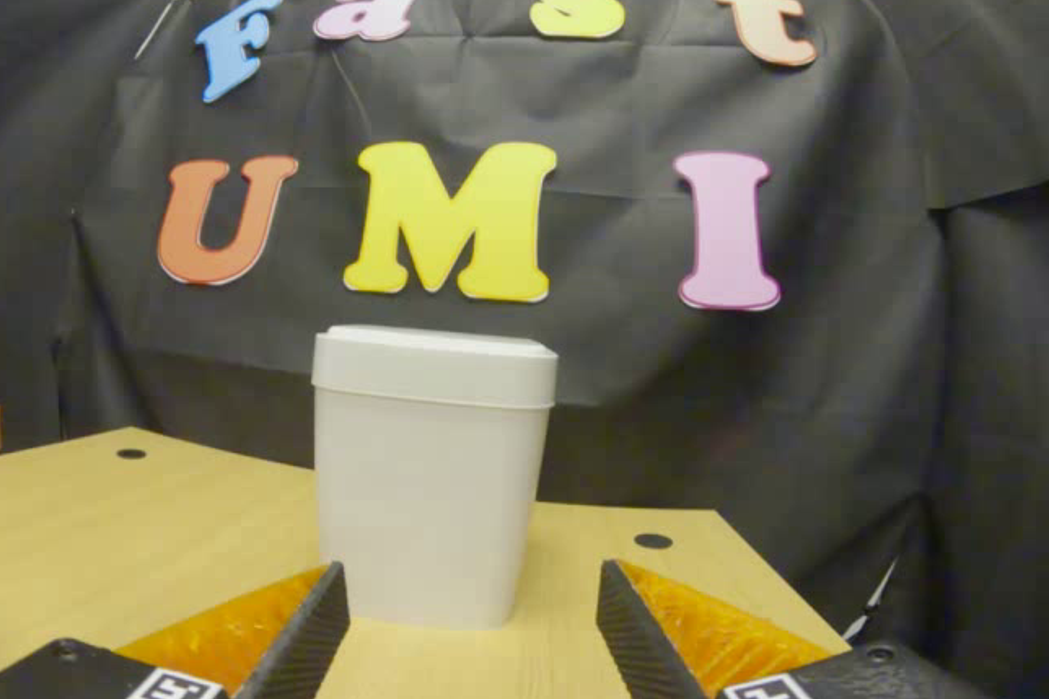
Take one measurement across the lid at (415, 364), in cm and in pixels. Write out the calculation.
True size: about 18.7 cm
Endpoints: (315, 356), (553, 376)
Size in pixels = sqrt((553 - 315)^2 + (376 - 356)^2) = 239 px
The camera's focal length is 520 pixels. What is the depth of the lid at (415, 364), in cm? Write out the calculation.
Depth = focal length * true size / size in pixels = 520 * 18.7 / 239 = 40.7 cm
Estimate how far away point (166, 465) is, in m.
0.73
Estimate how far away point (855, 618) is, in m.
0.70
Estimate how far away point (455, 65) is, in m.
0.84
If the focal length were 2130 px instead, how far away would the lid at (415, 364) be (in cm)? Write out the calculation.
Depth = focal length * true size / size in pixels = 2130 * 18.7 / 239 = 166.7 cm
